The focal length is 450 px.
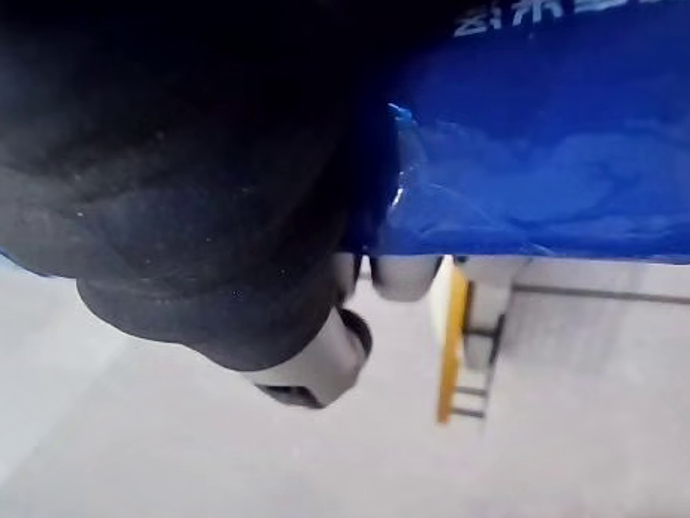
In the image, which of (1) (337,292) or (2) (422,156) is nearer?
(2) (422,156)

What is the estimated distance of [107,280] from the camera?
0.071 m

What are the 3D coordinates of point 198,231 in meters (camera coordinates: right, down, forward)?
(-0.020, -0.004, 0.063)

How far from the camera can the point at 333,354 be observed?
98 millimetres

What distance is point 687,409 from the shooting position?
0.506 metres

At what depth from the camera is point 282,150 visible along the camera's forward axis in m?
0.065

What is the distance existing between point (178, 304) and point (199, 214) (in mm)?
18

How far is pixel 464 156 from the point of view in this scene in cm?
6.9

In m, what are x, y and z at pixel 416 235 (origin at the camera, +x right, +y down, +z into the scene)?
(0.012, -0.004, 0.074)

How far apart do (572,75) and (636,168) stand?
0.016 meters

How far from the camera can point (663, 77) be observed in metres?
0.061

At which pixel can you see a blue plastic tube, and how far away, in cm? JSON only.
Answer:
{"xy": [612, 144], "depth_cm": 6.5}

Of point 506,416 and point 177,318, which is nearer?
point 177,318

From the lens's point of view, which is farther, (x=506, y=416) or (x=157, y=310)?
(x=506, y=416)

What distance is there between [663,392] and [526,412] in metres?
0.161

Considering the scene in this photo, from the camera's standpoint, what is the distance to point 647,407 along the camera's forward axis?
525 mm

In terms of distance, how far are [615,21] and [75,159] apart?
7.0 cm

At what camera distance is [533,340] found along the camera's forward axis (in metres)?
0.520
